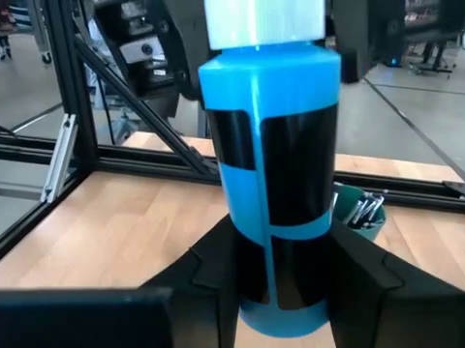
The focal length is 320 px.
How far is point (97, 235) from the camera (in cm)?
44.2
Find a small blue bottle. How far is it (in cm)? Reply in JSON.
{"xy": [270, 80], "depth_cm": 6.5}
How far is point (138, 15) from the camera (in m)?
0.169
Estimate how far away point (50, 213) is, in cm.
48.6
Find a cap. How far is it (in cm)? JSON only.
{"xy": [247, 22], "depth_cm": 6.7}
